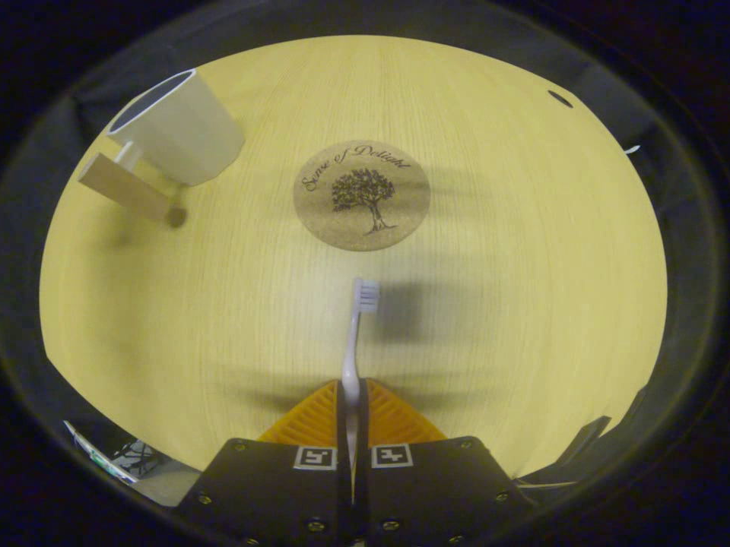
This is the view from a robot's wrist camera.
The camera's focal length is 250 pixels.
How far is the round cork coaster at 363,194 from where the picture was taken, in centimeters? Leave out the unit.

16.0

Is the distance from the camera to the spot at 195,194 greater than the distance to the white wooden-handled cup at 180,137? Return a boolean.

True

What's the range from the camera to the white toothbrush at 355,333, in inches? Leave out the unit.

5.8

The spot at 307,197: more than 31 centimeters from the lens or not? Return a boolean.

False

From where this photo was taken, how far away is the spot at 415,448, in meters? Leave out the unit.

0.063

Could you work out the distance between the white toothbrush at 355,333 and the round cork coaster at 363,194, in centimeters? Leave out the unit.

10.5

